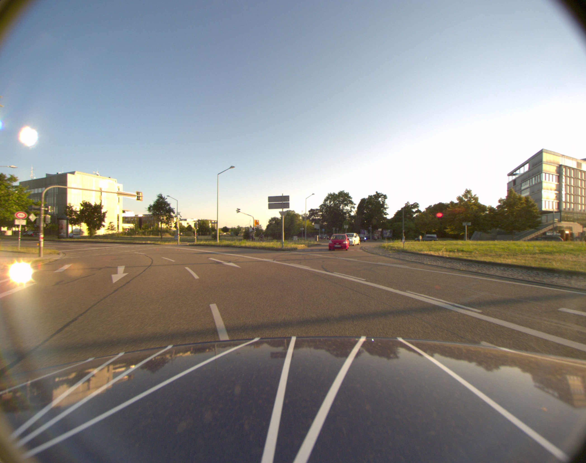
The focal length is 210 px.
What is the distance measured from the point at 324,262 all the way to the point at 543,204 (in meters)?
95.8

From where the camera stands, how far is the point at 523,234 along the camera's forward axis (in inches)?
2518

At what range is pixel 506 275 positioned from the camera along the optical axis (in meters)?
7.03

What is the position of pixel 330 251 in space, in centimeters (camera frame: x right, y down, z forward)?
(310, 149, 1757)

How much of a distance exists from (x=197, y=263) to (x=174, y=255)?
5922mm

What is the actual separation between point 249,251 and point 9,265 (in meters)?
13.3

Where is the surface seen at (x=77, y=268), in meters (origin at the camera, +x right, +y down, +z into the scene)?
(-11.25, 1.80, 10.67)

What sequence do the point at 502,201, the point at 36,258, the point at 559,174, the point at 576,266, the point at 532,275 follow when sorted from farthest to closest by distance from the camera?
the point at 559,174 > the point at 502,201 > the point at 36,258 > the point at 576,266 > the point at 532,275

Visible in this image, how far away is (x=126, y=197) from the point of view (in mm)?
20050

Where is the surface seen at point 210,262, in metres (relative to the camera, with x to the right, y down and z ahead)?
(-4.97, 1.69, 12.22)

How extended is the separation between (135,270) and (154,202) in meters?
48.8

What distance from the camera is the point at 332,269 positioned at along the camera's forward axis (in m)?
8.92

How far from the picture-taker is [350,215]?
7676 centimetres

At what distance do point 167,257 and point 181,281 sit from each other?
30.8 feet

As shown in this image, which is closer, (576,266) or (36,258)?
(576,266)

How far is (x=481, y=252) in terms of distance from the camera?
12.6 meters

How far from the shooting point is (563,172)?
69.4m

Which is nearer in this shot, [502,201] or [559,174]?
[502,201]

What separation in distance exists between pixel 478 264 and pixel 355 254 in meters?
6.97

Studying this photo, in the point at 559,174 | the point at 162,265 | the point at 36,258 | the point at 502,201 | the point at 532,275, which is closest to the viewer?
the point at 532,275

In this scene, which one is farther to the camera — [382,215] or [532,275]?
[382,215]

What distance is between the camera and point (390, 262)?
1088cm

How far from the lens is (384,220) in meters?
69.5
